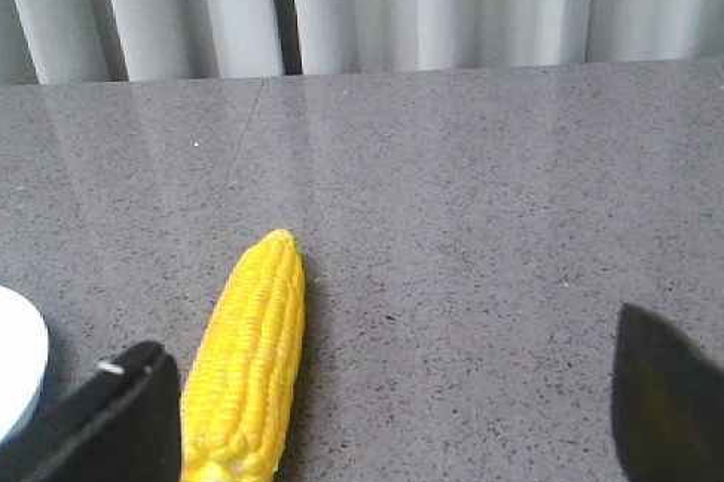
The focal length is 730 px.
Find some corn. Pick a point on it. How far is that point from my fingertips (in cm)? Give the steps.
Where the fingertips would meet: pixel (405, 389), depth ~ 11.7 cm
Corn: pixel (237, 394), depth ~ 30.1 cm
Forward = object depth - fingertip depth = 30.1 - 11.7 = 18.4 cm
Right of the fingertips ~ -6.4 cm
Down from the fingertips ~ 5.3 cm
Total distance = sqrt(forward**2 + right**2 + down**2) = sqrt(18.4**2 + (-6.4)**2 + 5.3**2) = 20.2 cm
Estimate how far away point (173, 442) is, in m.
0.111
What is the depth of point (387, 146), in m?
0.581
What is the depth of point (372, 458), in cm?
33.1
